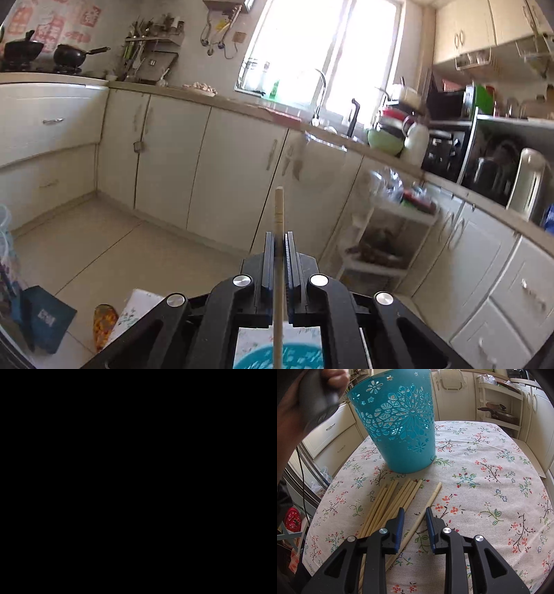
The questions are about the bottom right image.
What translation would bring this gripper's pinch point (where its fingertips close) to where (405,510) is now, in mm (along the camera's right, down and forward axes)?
(-14, -3, 10)

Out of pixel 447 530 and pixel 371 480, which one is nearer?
pixel 447 530

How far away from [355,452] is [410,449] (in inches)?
9.98

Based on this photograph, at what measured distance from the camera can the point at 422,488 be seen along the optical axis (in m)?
0.159

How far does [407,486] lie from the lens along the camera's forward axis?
16.3 centimetres

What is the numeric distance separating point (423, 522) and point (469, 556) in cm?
7.3

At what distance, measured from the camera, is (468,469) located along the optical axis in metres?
0.162

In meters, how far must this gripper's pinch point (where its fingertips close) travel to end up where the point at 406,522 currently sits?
0.016

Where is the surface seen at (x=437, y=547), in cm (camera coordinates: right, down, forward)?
(1.5, 4.3, 6.4)

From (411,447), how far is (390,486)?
0.070 m

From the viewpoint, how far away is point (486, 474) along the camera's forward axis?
0.146 m

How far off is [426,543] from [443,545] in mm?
48

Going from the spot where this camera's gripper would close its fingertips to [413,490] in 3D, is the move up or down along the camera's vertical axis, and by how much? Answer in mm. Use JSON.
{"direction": "up", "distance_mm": 28}

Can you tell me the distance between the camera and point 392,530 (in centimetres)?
8.0

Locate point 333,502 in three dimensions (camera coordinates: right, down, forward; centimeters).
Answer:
(-17.8, 3.9, 18.1)

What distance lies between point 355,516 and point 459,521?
0.155 meters

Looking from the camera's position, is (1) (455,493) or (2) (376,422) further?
(1) (455,493)

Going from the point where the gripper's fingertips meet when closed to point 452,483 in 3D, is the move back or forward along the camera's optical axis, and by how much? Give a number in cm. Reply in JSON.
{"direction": "forward", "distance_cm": 2.3}

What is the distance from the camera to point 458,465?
6.83 inches

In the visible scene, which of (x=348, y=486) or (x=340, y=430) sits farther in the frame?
(x=340, y=430)

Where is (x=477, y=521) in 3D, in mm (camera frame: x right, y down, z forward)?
(75, 43, 107)

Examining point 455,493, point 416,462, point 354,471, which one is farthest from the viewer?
point 354,471

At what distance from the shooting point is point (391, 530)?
8.0 cm

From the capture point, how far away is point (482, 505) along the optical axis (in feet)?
0.384

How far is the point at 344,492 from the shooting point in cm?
19.3

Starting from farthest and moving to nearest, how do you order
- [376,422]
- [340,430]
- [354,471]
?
[340,430], [354,471], [376,422]

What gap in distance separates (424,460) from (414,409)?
86 mm
